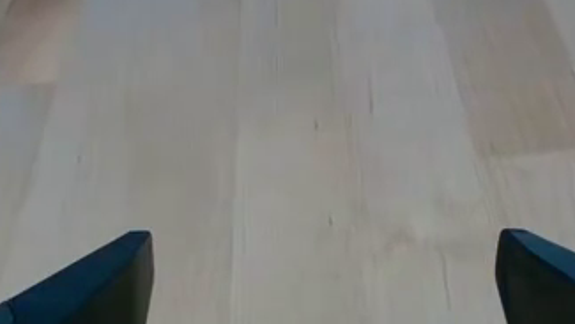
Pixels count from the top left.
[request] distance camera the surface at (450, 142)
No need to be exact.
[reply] The camera is 0.23 m from the surface at (450, 142).
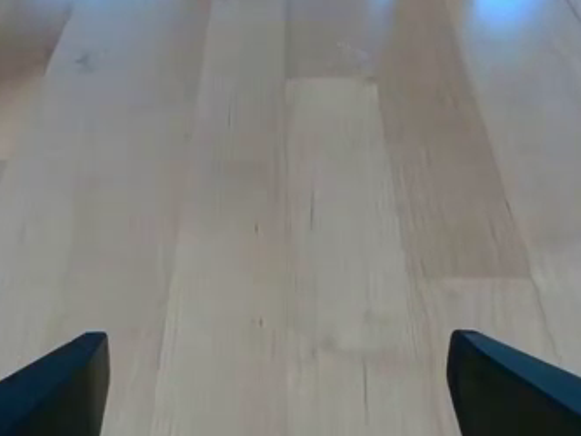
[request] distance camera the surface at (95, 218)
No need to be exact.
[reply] The camera is 0.25 m from the surface at (95, 218).
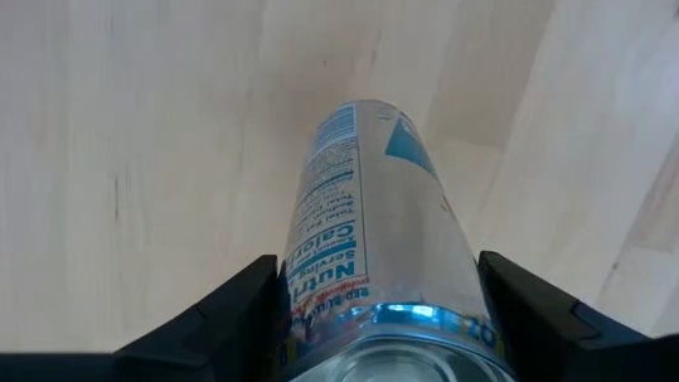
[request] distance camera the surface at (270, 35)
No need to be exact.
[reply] The camera is 0.20 m from the surface at (270, 35).
